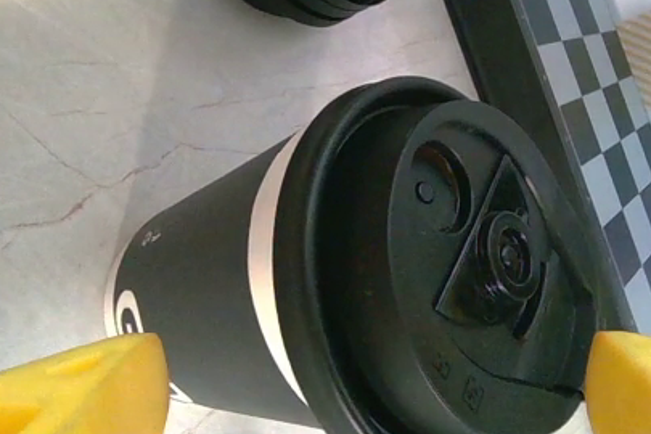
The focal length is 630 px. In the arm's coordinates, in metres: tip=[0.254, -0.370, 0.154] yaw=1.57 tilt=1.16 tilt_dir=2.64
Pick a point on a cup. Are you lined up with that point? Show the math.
Cup: at (375, 286)
Going straight down, the gripper lands at: (16, 409)
Offset right in the picture ≈ 0.009 m
Offset up in the picture ≈ 0.015 m
Picture right, in the arm's axes = (cos(yaw), sin(yaw)) = (cos(1.57), sin(1.57)) = (0.001, 1.000)
Picture up, in the arm's axes = (-sin(yaw), cos(yaw)) = (-1.000, 0.001)
Move = offset right × picture right + offset up × picture up = 0.009 × (0.001, 1.000) + 0.015 × (-1.000, 0.001) = (-0.015, 0.009) m
New position = tip + move = (0.254, -0.370) + (-0.015, 0.009) = (0.239, -0.361) m
Length of the move = √((-0.015)² + 0.009²) = 0.017 m
Lined up (within 0.02 m)? 0.017 < 0.02, so yes
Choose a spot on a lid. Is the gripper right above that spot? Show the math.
Lid: at (439, 264)
Going straight down, the gripper lands at: (16, 409)
Offset right in the picture ≈ 0.023 m
Offset up in the picture ≈ 0.021 m
Picture right, in the arm's axes = (cos(yaw), sin(yaw)) = (cos(1.57), sin(1.57)) = (0.001, 1.000)
Picture up, in the arm's axes = (-sin(yaw), cos(yaw)) = (-1.000, 0.001)
Move = offset right × picture right + offset up × picture up = 0.023 × (0.001, 1.000) + 0.021 × (-1.000, 0.001) = (-0.021, 0.023) m
New position = tip + move = (0.254, -0.370) + (-0.021, 0.023) = (0.233, -0.347) m
Length of the move = √((-0.021)² + 0.023²) = 0.031 m
Lined up (within 0.02 m)? 0.031 ≥ 0.02, so no
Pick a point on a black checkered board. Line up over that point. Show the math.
Black checkered board: at (629, 184)
Going straight down, the gripper lands at: (16, 409)
Offset right in the picture ≈ 0.350 m
Offset up in the picture ≈ 0.156 m
Picture right, in the arm's axes = (cos(yaw), sin(yaw)) = (cos(1.57), sin(1.57)) = (0.001, 1.000)
Picture up, in the arm's axes = (-sin(yaw), cos(yaw)) = (-1.000, 0.001)
Move = offset right × picture right + offset up × picture up = 0.350 × (0.001, 1.000) + 0.156 × (-1.000, 0.001) = (-0.156, 0.350) m
New position = tip + move = (0.254, -0.370) + (-0.156, 0.350) = (0.098, -0.020) m
Length of the move = √((-0.156)² + 0.350²) = 0.383 m
Lined up before moving (within 0.02 m)? 0.383 ≥ 0.02, so no
